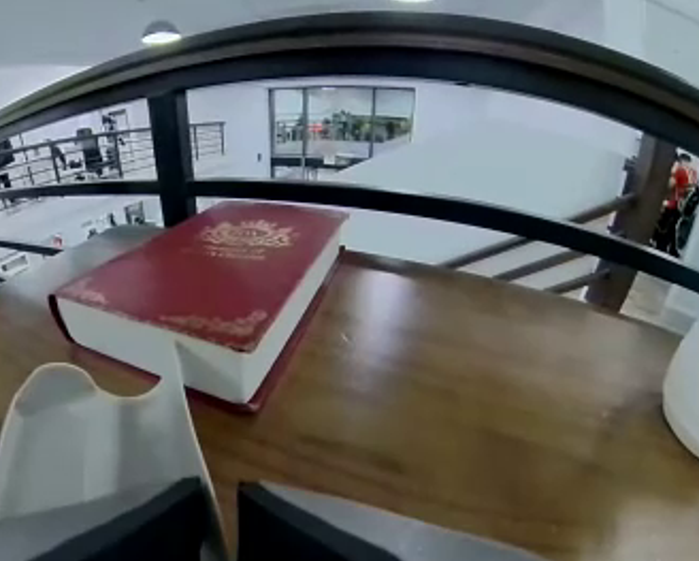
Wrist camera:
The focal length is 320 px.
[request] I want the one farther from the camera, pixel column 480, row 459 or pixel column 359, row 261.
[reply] pixel column 359, row 261
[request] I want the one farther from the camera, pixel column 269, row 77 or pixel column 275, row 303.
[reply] pixel column 269, row 77
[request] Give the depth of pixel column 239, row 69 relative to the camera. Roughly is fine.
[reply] around 40 cm
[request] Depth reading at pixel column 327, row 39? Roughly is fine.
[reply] around 37 cm
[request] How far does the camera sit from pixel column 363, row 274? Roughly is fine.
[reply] around 36 cm
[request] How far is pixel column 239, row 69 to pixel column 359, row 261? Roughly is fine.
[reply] around 31 cm
